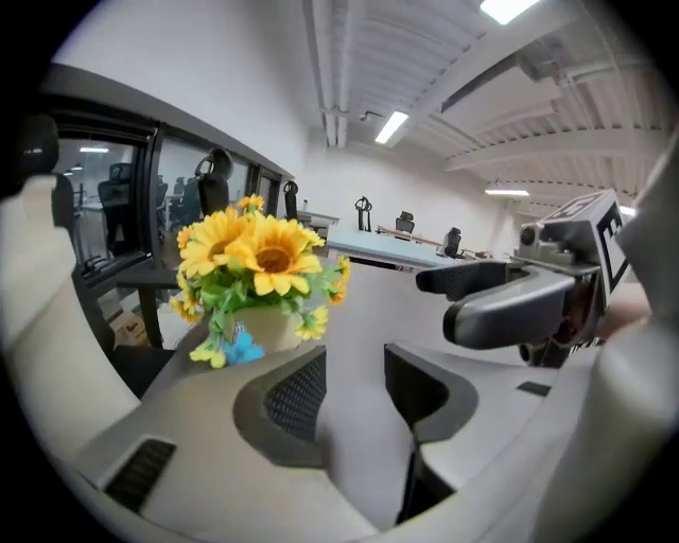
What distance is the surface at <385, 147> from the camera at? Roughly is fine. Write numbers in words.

Three hundred thirty-four centimetres

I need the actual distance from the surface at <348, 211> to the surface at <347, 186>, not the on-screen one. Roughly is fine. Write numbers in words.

Sixty-one centimetres

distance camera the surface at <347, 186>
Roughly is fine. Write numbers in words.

Three hundred fifty-eight centimetres

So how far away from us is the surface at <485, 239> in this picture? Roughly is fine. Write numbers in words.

Four hundred fifty centimetres

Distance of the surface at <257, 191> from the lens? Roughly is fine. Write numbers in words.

One hundred ninety-eight centimetres

